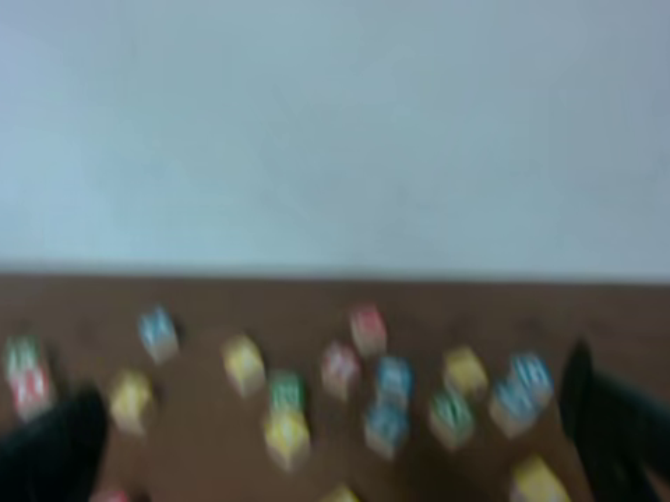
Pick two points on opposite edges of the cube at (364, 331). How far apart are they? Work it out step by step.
Actual span ≈ 3.7 cm
Edges: (352, 334), (385, 326)
Span in pixels = √((385 − 352)² + (334 − 326)²) = 34 px
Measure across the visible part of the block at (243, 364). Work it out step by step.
Actual span ≈ 3.8 cm
Edges: (227, 373), (260, 356)
Span in pixels = √((260 − 227)² + (373 − 356)²) = 37 px
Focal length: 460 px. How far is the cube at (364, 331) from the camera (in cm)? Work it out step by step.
Depth = focal length × actual span ÷ span in pixels = 460 × 3.7 ÷ 34 = 50.1 cm
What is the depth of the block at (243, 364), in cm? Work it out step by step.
Depth = focal length × actual span ÷ span in pixels = 460 × 3.8 ÷ 37 = 47.2 cm
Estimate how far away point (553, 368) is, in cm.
48.7
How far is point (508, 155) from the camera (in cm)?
48.5
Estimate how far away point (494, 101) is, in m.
0.449
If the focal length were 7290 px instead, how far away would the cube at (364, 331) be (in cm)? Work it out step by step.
Depth = focal length × actual span ÷ span in pixels = 7290 × 3.7 ÷ 34 = 793.3 cm
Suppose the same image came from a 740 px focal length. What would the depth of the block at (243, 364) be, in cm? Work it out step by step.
Depth = focal length × actual span ÷ span in pixels = 740 × 3.8 ÷ 37 = 76.0 cm
